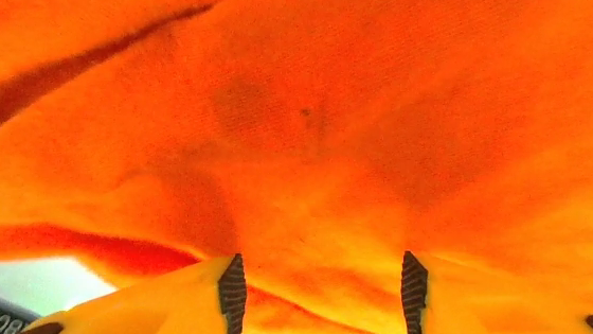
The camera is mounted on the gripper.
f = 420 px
range to the orange cloth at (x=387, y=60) from gripper tips = 2.0 in
